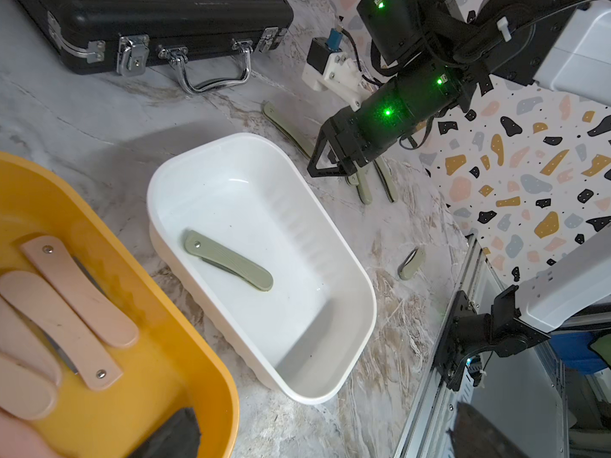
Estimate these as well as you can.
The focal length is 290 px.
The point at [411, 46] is 0.200 metres above the table.
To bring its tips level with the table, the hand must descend 0.206 metres.
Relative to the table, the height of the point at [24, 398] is 0.019 metres.
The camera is 0.289 metres above the table.
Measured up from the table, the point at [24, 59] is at 0.000 metres.
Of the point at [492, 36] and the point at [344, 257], the point at [492, 36] is higher.
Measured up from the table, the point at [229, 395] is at 0.064 metres.
